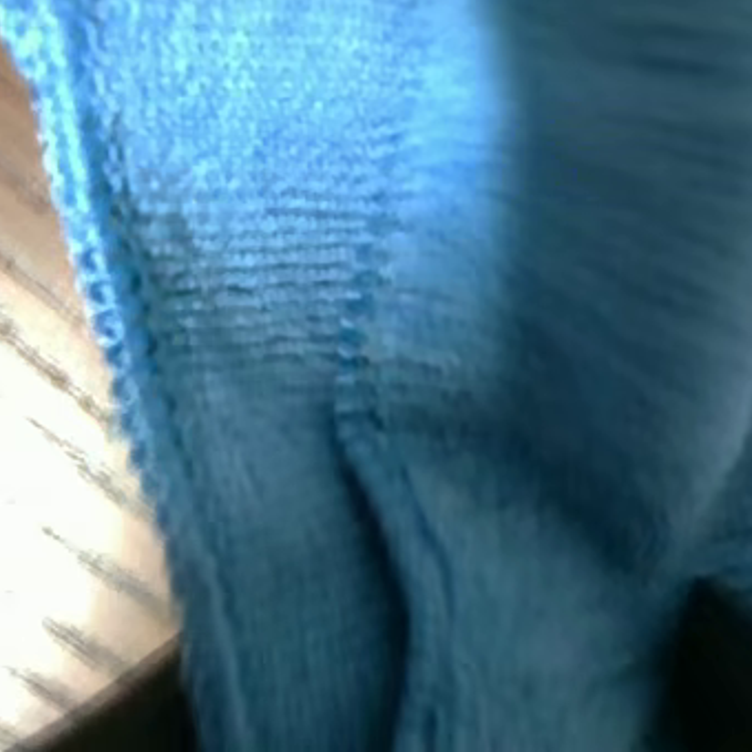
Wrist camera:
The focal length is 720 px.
How far do I shift left or right to line up with the cloth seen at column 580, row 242, in inches?
Answer:
Right 0.7 inches
Is the cloth beyond where the jaws end up after a 1 inch advance along their pointing direction?
A: No
B: Yes
Answer:
B: Yes
